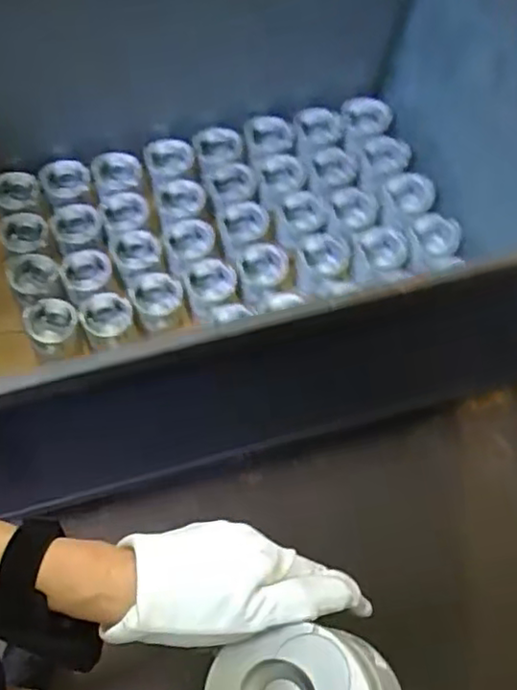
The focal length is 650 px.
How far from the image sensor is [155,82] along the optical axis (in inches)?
51.57

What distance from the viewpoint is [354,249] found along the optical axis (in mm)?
1312

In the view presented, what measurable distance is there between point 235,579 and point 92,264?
968 millimetres

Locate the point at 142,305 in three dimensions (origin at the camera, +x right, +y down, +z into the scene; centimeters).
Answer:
(-21.5, -6.0, 118.7)

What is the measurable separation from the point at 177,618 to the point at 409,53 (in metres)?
1.34

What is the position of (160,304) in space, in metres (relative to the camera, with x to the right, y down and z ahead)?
(-0.183, -0.062, 1.199)

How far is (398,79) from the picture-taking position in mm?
1459

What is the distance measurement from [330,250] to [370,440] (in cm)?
37.9

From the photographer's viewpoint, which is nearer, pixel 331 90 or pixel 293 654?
pixel 293 654

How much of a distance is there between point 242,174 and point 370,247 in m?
0.29

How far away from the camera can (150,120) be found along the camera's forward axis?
4.536ft

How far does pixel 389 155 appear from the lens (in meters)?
1.43

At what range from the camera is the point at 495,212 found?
1287mm

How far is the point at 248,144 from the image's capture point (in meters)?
1.37

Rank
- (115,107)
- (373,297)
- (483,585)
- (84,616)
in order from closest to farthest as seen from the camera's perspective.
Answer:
(84,616)
(373,297)
(483,585)
(115,107)

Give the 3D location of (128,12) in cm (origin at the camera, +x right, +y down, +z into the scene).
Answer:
(-22.5, -53.1, 117.1)

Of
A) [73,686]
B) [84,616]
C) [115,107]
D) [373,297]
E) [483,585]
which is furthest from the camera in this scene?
[115,107]

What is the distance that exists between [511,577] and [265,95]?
1.05 metres

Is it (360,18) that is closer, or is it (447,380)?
(447,380)

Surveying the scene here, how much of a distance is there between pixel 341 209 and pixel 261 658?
1.13m

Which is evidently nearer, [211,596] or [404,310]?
[211,596]

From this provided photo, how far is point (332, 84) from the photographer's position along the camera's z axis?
1.45m

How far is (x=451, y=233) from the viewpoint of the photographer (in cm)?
132.9
